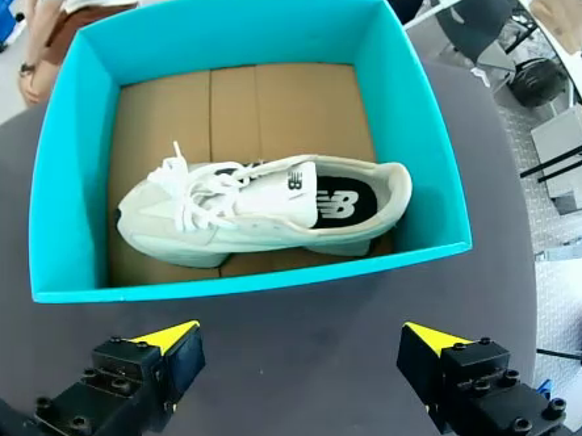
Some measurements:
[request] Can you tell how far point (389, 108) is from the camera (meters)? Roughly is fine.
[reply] 0.29 m
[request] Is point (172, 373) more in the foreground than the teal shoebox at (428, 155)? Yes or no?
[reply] yes
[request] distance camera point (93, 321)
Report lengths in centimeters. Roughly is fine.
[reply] 27 cm
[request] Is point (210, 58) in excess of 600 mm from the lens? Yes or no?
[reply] no
